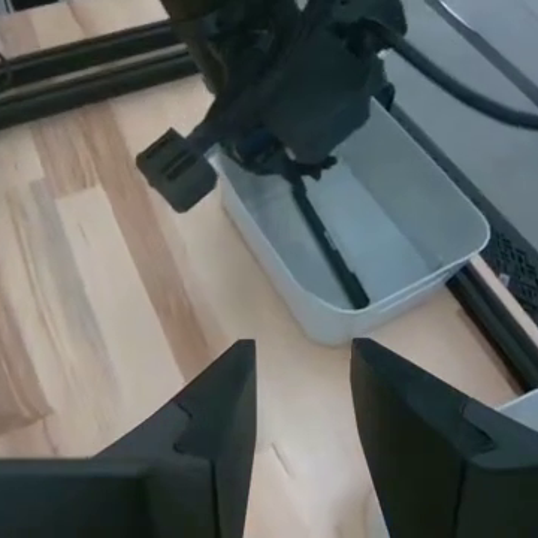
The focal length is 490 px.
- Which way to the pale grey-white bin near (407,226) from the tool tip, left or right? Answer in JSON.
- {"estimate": "right"}
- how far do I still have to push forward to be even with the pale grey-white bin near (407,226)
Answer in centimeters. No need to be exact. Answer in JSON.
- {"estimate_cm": 30}
